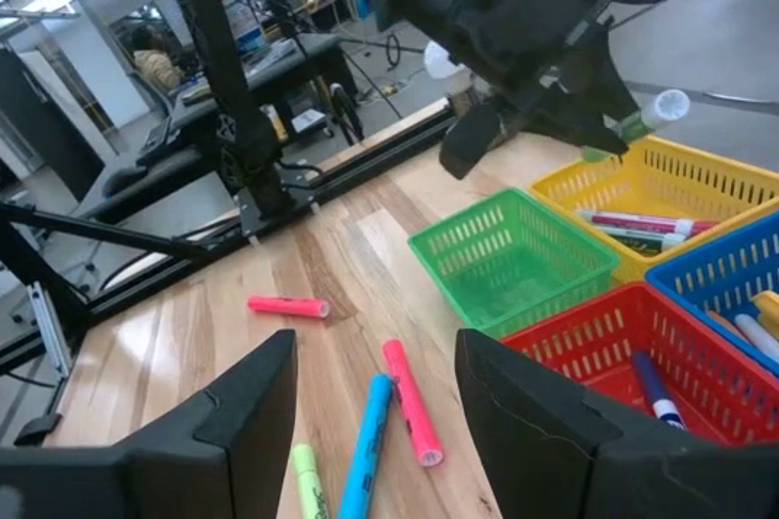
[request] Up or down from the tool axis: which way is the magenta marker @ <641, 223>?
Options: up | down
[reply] down
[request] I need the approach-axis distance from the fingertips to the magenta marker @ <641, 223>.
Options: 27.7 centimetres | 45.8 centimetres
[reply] 27.7 centimetres
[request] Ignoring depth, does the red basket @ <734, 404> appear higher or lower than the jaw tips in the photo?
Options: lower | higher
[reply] lower
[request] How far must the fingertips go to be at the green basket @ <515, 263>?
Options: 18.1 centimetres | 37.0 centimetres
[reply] 37.0 centimetres
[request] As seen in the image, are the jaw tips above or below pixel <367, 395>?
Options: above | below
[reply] above
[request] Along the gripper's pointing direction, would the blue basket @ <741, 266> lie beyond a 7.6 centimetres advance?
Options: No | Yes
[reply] Yes
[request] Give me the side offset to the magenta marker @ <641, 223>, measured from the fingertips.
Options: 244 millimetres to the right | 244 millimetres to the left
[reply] 244 millimetres to the right
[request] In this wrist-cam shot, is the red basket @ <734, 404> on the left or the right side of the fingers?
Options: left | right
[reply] right
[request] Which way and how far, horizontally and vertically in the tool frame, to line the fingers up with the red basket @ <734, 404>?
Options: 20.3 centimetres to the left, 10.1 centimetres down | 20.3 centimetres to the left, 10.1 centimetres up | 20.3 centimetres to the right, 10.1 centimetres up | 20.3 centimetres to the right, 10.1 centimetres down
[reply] 20.3 centimetres to the right, 10.1 centimetres down
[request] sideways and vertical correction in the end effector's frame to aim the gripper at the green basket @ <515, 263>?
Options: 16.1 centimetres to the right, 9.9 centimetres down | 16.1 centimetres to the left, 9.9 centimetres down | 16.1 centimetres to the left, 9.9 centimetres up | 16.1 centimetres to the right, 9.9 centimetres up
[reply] 16.1 centimetres to the right, 9.9 centimetres down
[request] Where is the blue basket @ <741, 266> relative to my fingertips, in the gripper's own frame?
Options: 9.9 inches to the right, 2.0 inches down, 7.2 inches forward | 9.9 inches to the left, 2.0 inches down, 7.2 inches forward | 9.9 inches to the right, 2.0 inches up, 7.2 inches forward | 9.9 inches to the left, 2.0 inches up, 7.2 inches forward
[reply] 9.9 inches to the right, 2.0 inches down, 7.2 inches forward
